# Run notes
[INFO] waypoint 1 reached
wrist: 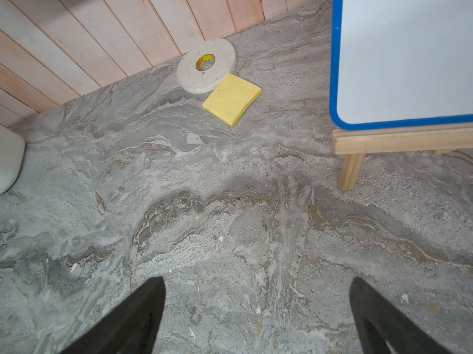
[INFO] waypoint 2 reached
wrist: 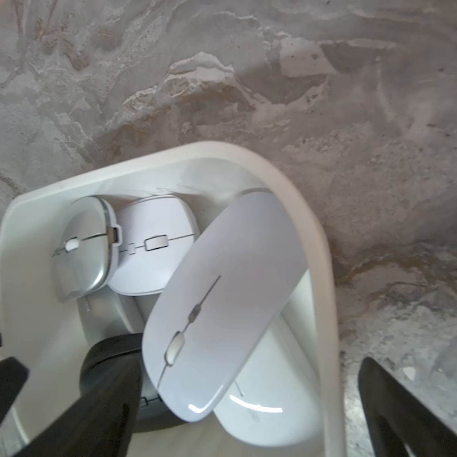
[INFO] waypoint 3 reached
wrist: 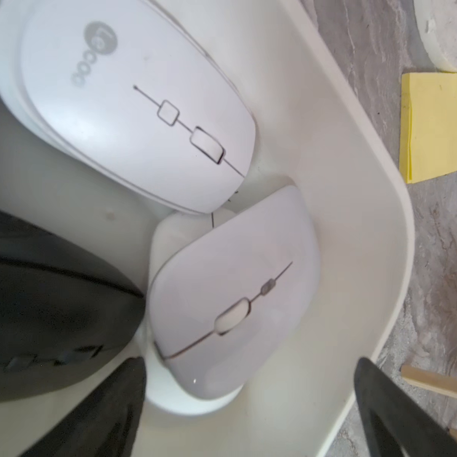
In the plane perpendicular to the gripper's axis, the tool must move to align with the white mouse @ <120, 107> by 1.8 inches to the left and 3.2 inches up.
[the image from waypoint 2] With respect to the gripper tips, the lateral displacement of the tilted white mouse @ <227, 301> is 0.4 inches to the left.
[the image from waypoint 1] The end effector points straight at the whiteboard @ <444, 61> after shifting 4.9 inches to the right and 3.6 inches up.
